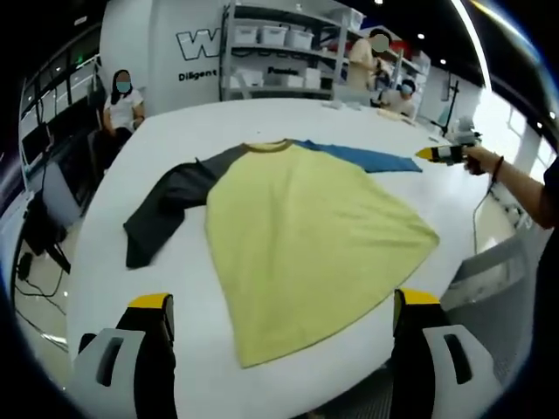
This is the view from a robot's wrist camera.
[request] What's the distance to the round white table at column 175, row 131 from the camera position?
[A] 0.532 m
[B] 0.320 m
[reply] A
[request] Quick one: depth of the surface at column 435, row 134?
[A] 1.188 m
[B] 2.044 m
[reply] A
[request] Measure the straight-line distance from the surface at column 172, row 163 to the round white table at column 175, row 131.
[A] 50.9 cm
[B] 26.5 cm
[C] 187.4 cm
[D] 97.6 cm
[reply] B
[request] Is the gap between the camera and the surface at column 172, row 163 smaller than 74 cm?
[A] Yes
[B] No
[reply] A
